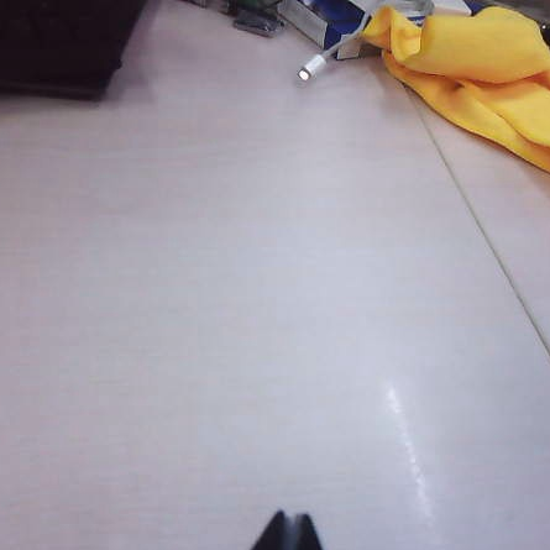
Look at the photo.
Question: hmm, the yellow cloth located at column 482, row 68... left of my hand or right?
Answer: Right.

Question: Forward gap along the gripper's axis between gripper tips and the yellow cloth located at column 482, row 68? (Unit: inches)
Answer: 15.9 in.

